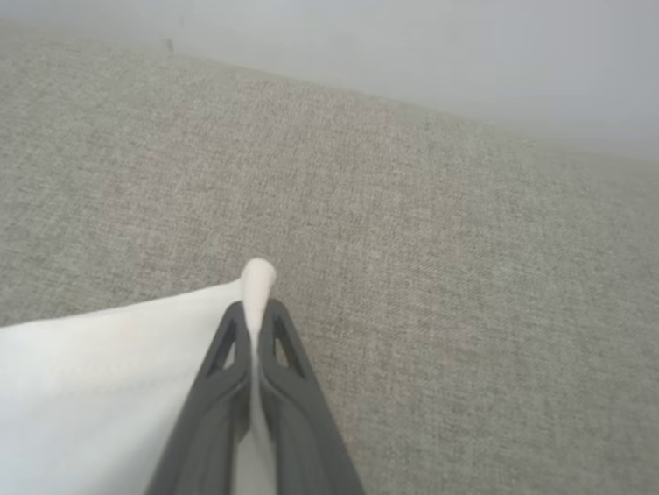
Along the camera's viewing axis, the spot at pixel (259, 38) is 33.5 centimetres out.
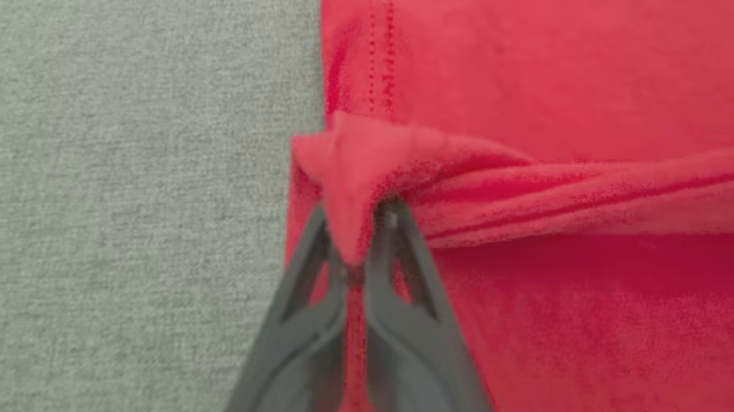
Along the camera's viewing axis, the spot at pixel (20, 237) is 15.9 centimetres out.
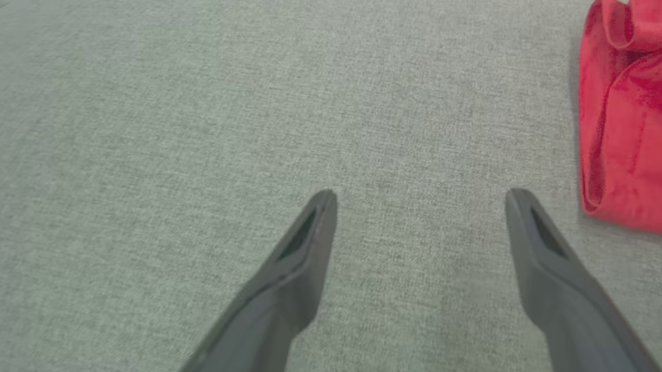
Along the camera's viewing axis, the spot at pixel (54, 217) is 18.2 centimetres out.
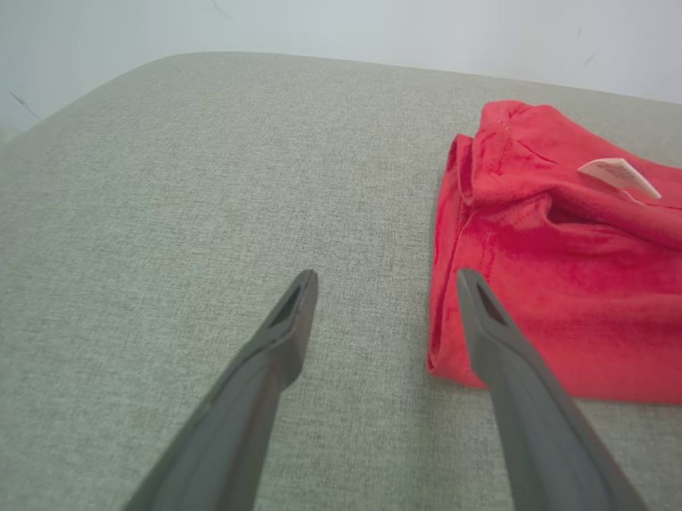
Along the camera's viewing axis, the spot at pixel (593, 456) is 5.1 centimetres out.
